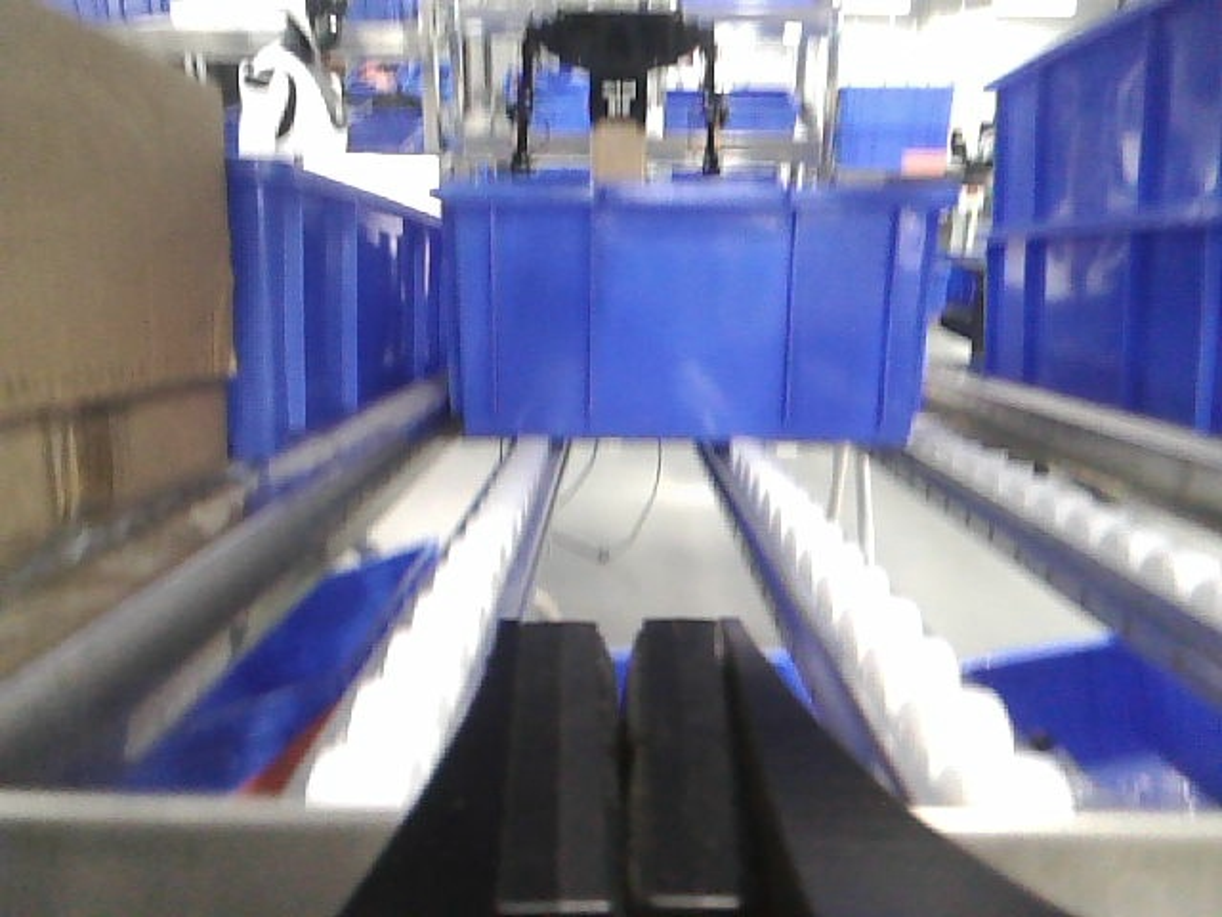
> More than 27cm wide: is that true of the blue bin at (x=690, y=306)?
no
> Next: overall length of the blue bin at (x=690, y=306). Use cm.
32.1cm
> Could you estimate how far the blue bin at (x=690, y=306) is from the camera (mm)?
634mm
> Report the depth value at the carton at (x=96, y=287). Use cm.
32.6cm
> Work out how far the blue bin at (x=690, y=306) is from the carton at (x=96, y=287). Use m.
0.385m
